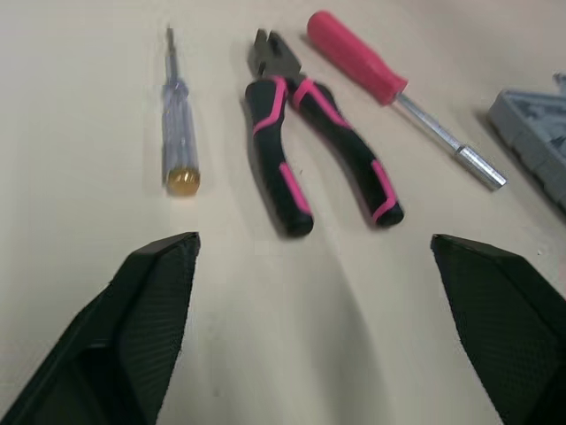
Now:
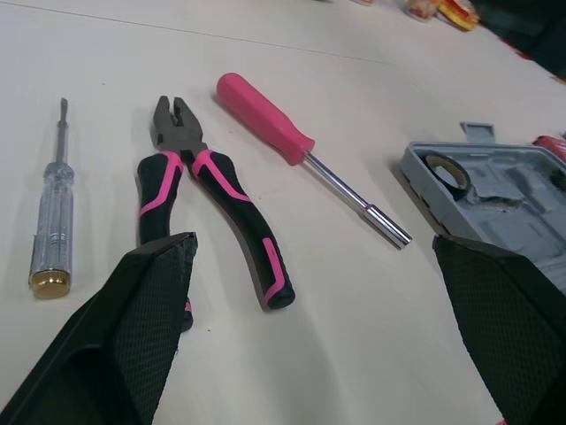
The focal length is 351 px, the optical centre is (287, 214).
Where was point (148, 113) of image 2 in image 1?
[245, 46]
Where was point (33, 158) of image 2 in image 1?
[150, 77]
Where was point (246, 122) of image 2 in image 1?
[334, 61]
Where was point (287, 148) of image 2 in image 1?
[378, 87]
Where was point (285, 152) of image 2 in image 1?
[376, 92]
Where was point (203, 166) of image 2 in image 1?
[307, 94]
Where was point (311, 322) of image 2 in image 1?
[413, 245]
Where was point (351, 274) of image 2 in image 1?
[446, 207]
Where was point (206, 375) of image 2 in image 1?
[323, 276]
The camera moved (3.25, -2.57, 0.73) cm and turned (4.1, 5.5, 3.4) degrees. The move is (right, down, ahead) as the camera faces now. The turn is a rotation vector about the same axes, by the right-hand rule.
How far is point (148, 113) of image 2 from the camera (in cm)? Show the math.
Match in image 1: (245, 46)
Lens distortion: small
Corrected for the turn = (245, 46) rotated by (-4.1, -5.5, -3.4) degrees = (203, 77)
Parallax in x = 203 - 148 = 55 px
Pixels from centre = 203 - 287 = -84 px
Depth = (focal length * move right - pixels from centre * move ahead) / parallax = (351 * 3.25 - (-84) * 0.73) / 55 = (1140.75 - (-61.32)) / 55 = 1202.07 / 55 = 21.9 cm
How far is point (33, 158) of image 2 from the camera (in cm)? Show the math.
Match in image 1: (150, 77)
Lens distortion: too large to triangulate
Estimated depth ≈ 16.6 cm
